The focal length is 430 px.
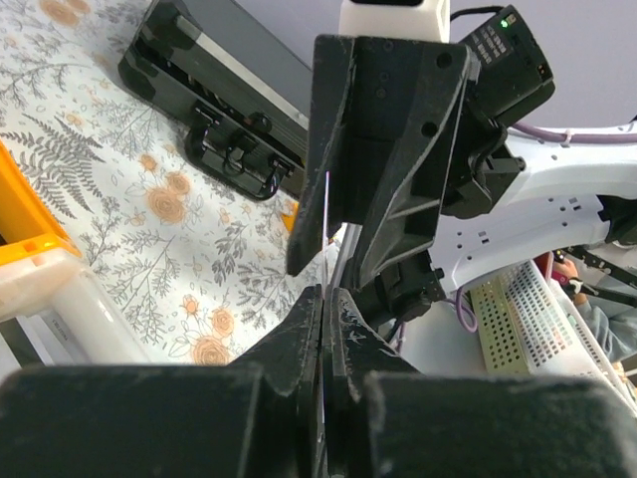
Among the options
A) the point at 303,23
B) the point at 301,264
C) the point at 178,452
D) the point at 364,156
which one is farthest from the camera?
the point at 303,23

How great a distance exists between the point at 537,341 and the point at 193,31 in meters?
0.76

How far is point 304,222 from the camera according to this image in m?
0.18

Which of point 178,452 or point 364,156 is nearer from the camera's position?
point 178,452

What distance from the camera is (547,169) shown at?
1.165 feet

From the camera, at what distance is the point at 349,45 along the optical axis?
0.682 feet

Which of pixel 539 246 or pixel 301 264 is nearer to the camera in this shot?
pixel 301 264

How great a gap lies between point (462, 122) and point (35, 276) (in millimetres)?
308

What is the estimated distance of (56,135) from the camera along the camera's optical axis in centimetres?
41.6

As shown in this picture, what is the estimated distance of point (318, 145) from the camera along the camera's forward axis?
0.20m

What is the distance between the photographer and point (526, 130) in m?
0.36

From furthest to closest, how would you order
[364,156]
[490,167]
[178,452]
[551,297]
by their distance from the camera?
[551,297] → [490,167] → [364,156] → [178,452]

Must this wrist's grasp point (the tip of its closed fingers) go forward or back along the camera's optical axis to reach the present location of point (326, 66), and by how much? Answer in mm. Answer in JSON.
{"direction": "forward", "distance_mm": 62}

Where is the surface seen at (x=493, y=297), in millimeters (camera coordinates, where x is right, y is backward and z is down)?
(382, -920, 127)

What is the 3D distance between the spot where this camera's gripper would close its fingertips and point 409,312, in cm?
40.1

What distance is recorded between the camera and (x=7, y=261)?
253 millimetres

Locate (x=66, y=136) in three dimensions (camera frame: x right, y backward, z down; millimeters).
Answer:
(-246, -422, -99)

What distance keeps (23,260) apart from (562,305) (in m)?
0.85

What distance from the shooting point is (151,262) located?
1.377 feet

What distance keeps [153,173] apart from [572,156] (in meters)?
0.42

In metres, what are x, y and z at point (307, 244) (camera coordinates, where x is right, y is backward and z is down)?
(-0.005, -0.187, 0.002)

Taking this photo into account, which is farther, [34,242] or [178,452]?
[34,242]

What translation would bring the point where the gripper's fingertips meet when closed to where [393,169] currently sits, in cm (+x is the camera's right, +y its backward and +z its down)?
(3.1, -4.2, -5.1)

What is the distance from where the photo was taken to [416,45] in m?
0.20

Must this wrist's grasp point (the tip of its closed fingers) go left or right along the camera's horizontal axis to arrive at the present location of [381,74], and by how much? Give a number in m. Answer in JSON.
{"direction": "right", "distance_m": 0.030}

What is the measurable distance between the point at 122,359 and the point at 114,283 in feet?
0.29

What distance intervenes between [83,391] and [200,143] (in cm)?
52.7
